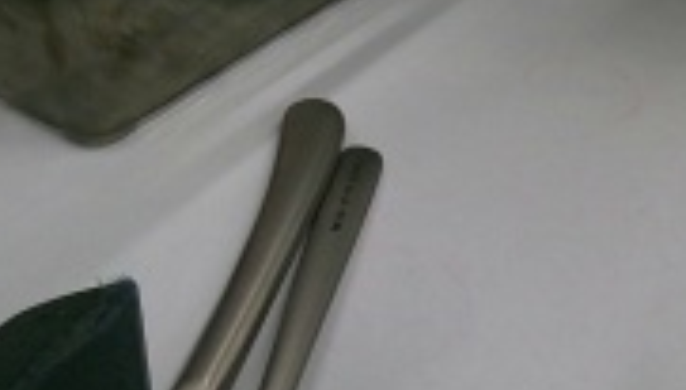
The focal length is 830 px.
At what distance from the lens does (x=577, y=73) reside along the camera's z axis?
11.09 inches

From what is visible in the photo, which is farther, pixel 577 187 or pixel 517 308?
pixel 577 187

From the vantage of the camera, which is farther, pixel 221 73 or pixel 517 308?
pixel 221 73

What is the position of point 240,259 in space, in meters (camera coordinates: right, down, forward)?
(-0.023, 0.016, 0.201)

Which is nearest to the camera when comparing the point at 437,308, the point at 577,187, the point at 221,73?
the point at 437,308

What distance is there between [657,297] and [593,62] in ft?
0.37

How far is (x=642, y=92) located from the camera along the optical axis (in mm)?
276

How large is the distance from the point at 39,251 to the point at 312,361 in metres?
0.07

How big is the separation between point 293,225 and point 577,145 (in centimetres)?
9.6

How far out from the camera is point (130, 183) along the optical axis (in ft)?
0.75

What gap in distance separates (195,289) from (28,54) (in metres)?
0.08

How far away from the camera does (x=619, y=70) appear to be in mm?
286

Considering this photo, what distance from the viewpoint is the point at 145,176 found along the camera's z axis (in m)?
0.23

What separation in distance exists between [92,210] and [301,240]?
54 mm

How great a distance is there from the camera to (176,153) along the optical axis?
239 mm

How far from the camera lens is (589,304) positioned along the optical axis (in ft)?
0.65

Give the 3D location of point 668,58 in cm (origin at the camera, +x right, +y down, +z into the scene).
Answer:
(12.1, -5.1, 29.4)

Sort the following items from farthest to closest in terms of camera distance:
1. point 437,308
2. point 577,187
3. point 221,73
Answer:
point 221,73, point 577,187, point 437,308

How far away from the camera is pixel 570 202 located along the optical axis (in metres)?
0.23

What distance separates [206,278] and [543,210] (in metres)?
0.09

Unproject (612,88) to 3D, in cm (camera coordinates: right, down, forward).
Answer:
(9.3, -3.7, 27.6)

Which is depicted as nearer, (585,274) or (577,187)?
(585,274)

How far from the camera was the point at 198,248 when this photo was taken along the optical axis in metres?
0.21
